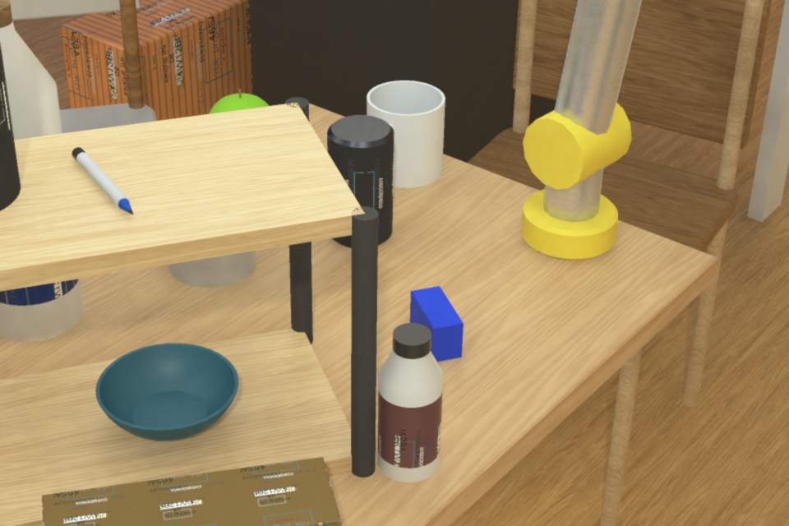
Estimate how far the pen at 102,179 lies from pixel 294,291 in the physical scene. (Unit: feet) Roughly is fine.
1 ft.
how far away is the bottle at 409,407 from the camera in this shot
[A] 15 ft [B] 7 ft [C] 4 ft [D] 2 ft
[C] 4 ft
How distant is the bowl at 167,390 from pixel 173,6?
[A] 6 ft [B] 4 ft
[A] 6 ft
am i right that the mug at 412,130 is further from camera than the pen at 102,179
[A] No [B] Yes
[B] Yes
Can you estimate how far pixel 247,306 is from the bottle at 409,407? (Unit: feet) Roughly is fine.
1 ft.
